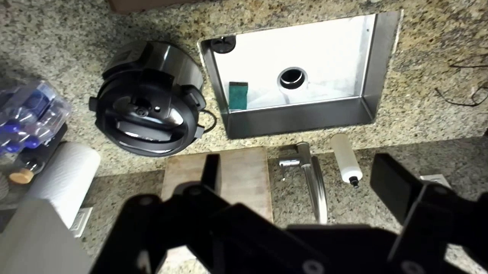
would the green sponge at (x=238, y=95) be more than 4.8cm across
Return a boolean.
True

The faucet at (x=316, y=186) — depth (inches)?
33.6in.

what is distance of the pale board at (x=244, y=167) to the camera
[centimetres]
97.5cm.

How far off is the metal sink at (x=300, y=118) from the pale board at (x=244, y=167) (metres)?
0.264m.

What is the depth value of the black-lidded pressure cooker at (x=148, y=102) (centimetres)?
57.7cm.

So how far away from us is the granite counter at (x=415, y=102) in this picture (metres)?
0.894m.

